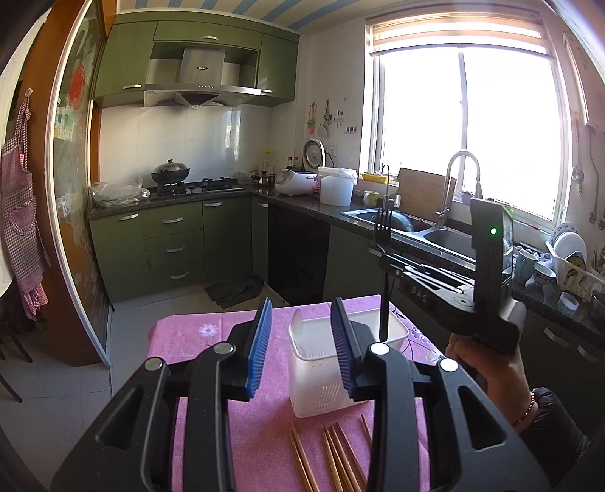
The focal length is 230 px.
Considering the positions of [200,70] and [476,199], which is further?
[200,70]

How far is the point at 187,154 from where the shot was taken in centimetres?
182.0

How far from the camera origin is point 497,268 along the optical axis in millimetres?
120

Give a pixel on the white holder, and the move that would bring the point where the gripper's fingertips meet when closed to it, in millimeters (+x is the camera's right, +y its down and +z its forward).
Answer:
[321, 366], offset (23, 93, 96)

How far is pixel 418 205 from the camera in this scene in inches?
47.87

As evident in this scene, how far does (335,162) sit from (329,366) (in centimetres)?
173.2

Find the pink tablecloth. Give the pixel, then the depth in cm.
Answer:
[196, 333], 43.3 cm

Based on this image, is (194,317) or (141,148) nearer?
(194,317)

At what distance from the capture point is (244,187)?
1.888 m

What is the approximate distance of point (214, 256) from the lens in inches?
69.74

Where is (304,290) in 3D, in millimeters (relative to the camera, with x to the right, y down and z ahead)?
(24, 265, 1444)

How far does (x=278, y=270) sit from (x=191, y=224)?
0.726m

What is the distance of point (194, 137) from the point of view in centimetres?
180.1

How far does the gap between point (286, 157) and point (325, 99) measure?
0.675 m

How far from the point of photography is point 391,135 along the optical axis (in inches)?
56.63

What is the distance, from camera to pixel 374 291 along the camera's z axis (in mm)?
976

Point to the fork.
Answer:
(382, 226)

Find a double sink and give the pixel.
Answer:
[417,226]

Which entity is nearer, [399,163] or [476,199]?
[476,199]

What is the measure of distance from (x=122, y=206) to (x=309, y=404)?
1620 millimetres

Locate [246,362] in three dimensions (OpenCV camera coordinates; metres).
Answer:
(-0.019, 0.041, 0.075)
